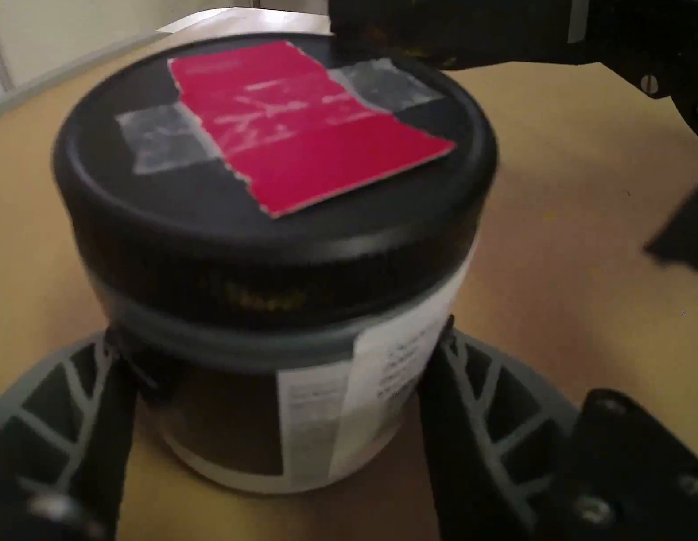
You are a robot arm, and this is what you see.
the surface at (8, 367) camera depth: 11.2 cm.
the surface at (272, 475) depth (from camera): 9.0 cm.
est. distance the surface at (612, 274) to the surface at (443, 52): 11.3 cm.
